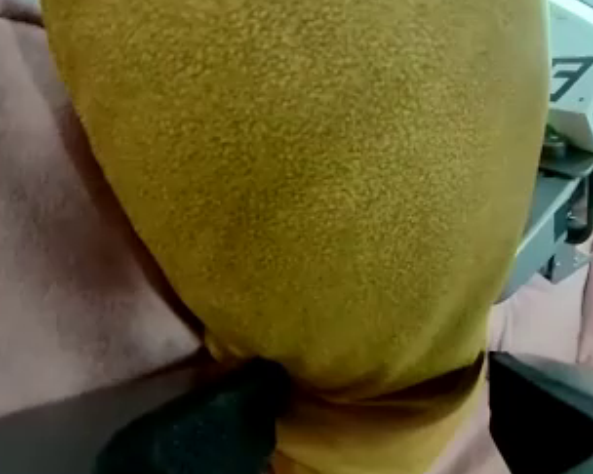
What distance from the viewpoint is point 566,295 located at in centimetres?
32.2

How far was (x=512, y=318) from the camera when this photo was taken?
1.075 feet

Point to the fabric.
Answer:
[297,61]

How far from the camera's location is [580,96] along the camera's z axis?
0.316 ft

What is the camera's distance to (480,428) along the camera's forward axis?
0.876ft

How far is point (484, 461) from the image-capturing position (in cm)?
24.2

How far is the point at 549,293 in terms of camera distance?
329 millimetres

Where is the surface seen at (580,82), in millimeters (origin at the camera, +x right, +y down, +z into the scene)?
(150, -86, 99)

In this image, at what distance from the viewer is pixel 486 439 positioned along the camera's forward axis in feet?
0.85

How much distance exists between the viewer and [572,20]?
1.82 meters
